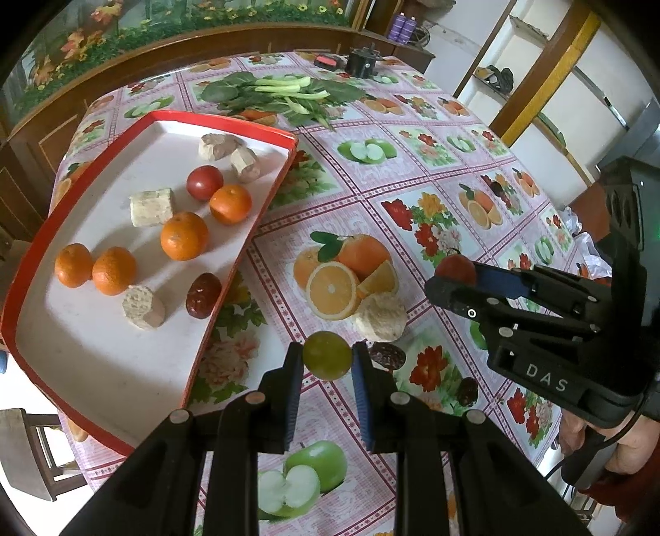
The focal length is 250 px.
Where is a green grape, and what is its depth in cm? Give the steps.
Pixel: (327, 355)
Opposite edges: (312, 374), (341, 337)
Apparent size = sqrt((341 - 312)^2 + (374 - 337)^2) = 47 px
Real size: about 2.2 cm
Distance from the camera = focal length * real size / apparent size = 250 * 2.2 / 47 = 11.7 cm
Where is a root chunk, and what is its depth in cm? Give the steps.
Pixel: (380, 316)
Opposite edges: (357, 331), (404, 306)
Apparent size = sqrt((404 - 357)^2 + (331 - 306)^2) = 53 px
Real size: about 3.7 cm
Distance from the camera = focal length * real size / apparent size = 250 * 3.7 / 53 = 17.5 cm
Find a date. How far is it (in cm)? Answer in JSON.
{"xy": [387, 355], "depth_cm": 16.9}
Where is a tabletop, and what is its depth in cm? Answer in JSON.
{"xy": [412, 177], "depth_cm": 27.8}
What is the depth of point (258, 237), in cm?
20.0
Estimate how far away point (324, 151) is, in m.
0.26
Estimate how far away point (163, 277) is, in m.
0.16
